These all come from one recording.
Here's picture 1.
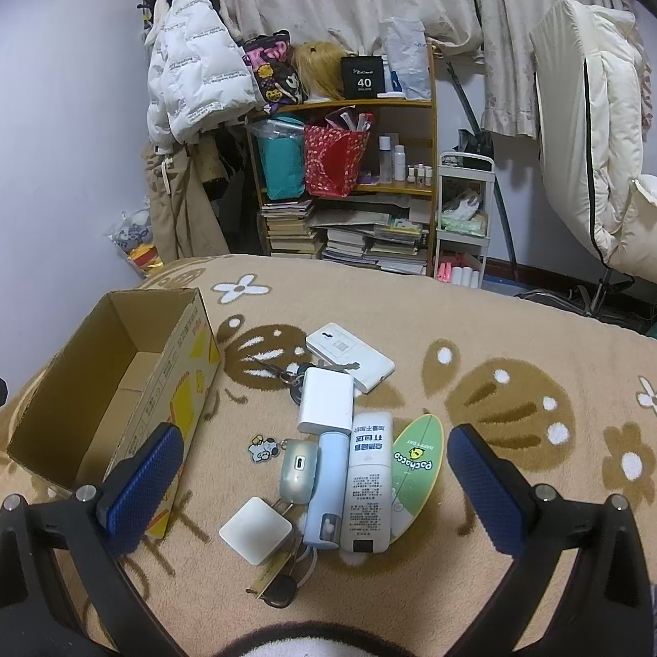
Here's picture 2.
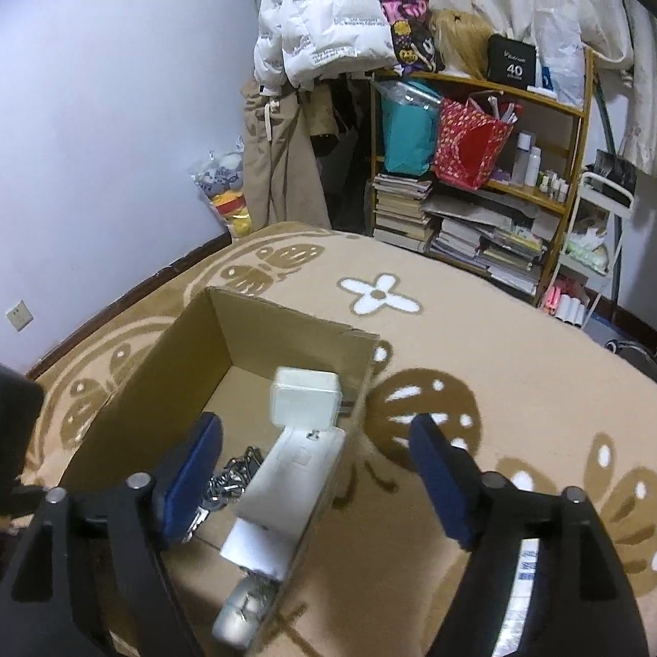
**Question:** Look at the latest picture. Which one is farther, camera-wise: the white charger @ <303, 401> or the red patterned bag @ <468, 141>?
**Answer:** The red patterned bag.

